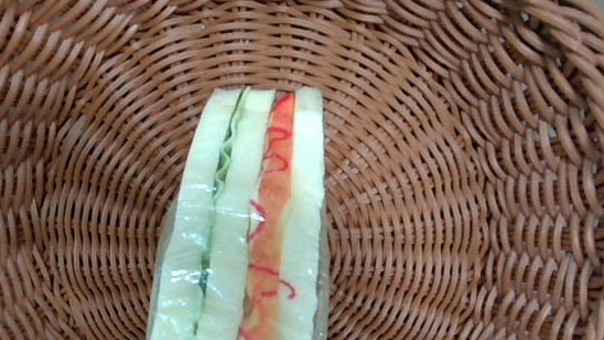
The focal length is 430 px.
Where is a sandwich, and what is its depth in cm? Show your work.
Location: (239, 293)
Opposite edges: (155, 279), (327, 307)
Span in pixels = sqrt((327 - 155)^2 + (307 - 279)^2) = 174 px
Real span: about 5.5 cm
Distance from the camera = focal length * real span / span in pixels = 430 * 5.5 / 174 = 13.6 cm
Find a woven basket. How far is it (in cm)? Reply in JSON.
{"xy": [30, 182], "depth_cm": 20.3}
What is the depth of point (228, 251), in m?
0.136
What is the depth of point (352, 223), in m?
0.203
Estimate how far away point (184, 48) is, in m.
0.190
